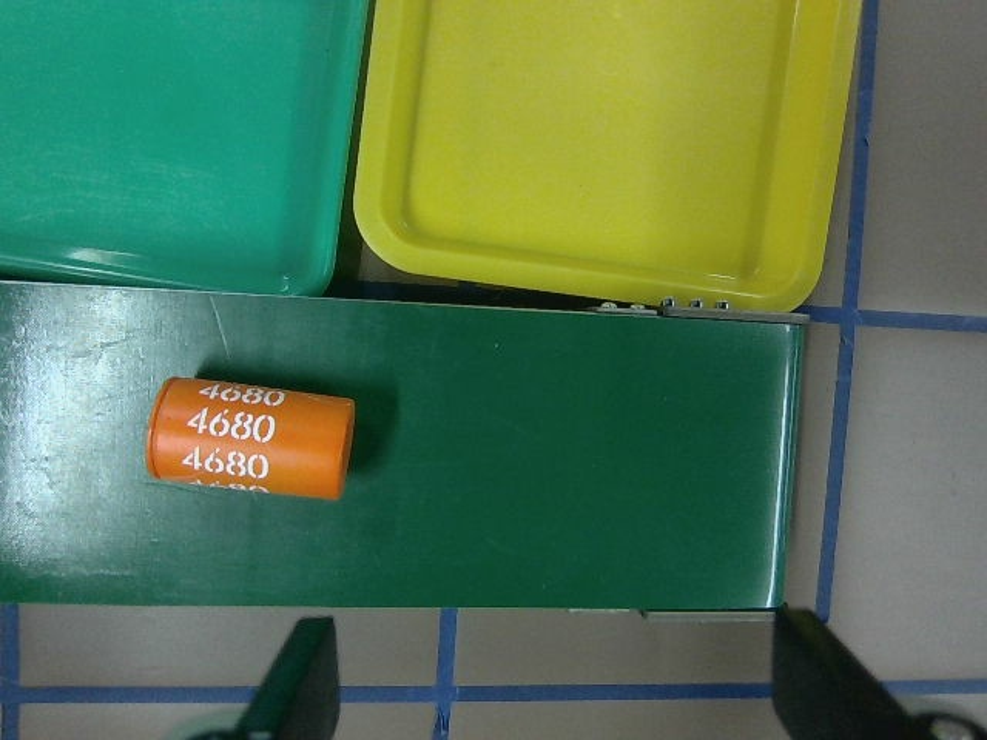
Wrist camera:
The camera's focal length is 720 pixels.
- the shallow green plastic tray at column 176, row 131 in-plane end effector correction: left 19 centimeters, then up 16 centimeters
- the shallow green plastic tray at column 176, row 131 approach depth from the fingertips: 25 centimeters
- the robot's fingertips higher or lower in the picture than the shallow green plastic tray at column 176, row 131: lower
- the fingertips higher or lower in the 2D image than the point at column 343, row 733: higher
